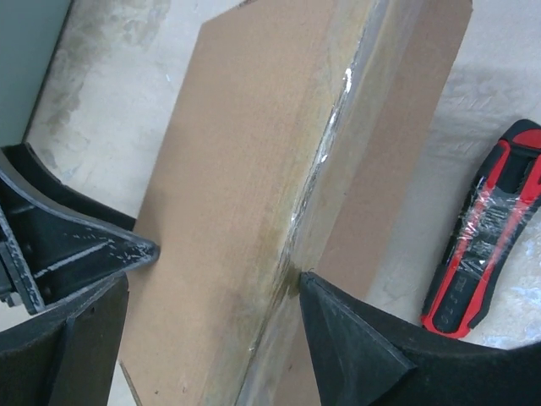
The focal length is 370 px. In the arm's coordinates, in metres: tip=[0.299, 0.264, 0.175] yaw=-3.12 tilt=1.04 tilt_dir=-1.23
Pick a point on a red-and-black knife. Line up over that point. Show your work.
Red-and-black knife: pixel (520, 177)
Going straight down, the gripper lands at: (233, 271)
Gap right in the image ≈ 0.133 m
Gap up in the image ≈ 0.054 m
Image right, in the arm's axes = (cos(yaw), sin(yaw)) = (cos(-3.12), sin(-3.12)) = (-1.000, -0.022)
Image up, in the arm's axes = (-sin(yaw), cos(yaw)) = (0.022, -1.000)
Move = gap right × image right + gap up × image up = 0.133 × (-1.000, -0.022) + 0.054 × (0.022, -1.000) = (-0.132, -0.057) m
Target = tip + move = (0.299, 0.264) + (-0.132, -0.057) = (0.167, 0.207) m
Distance to move = √((-0.132)² + (-0.057)²) = 0.144 m
Lined up already (within 0.02 m)? 0.144 ≥ 0.02, so no
